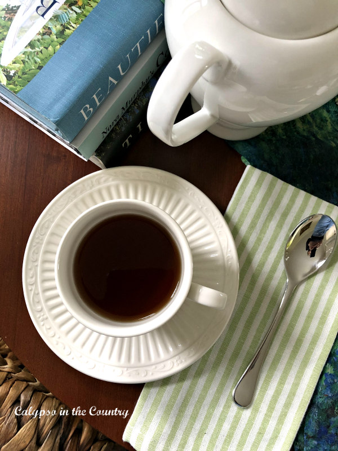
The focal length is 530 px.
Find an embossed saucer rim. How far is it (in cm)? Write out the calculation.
Position in the image: (90, 188)
Opposite edges: (124, 166), (142, 381)
Apparent size = √((142 - 124)² + (381 - 166)²) = 216 px
Physical size ≈ 16.1 cm
Distance = focal length · physical size / apparent size = 530 · 16.1 / 216 = 39.5 cm
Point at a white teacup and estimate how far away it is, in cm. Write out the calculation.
Position in the image: (151, 319)
Opposite edges: (58, 248), (226, 300)
Apparent size = √((226 - 58)² + (300 - 248)²) = 176 px
Physical size ≈ 11.7 cm
Distance = focal length · physical size / apparent size = 530 · 11.7 / 176 = 35.2 cm
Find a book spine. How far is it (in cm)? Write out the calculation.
Position in the image: (121, 97)
Opposite edges: (80, 153), (165, 39)
Apparent size = √((165 - 80)² + (153 - 39)²) = 142 px
Physical size ≈ 10.0 cm
Distance = focal length · physical size / apparent size = 530 · 10.0 / 142 = 37.3 cm
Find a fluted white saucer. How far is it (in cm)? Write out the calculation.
Position in the image: (176, 330)
Opposite edges: (88, 374), (179, 178)
Apparent size = √((179 - 88)² + (374 - 178)²) = 216 px
Physical size ≈ 16.0 cm
Distance = focal length · physical size / apparent size = 530 · 16.0 / 216 = 39.3 cm
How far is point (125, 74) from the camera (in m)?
0.368
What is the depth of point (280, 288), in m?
0.411
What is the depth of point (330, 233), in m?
0.408
